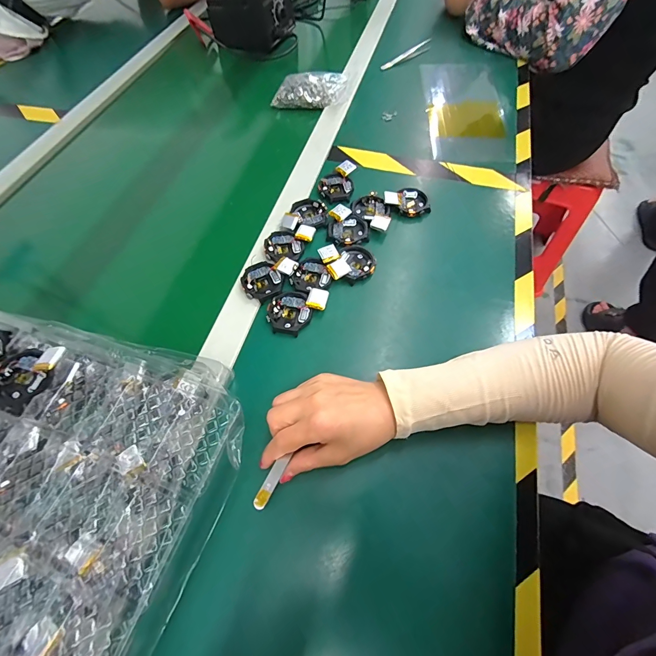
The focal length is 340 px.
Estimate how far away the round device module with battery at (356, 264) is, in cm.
40.5
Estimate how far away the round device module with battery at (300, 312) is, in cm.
37.6
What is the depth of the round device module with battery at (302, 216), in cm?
45.1
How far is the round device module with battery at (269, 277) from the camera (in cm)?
39.6
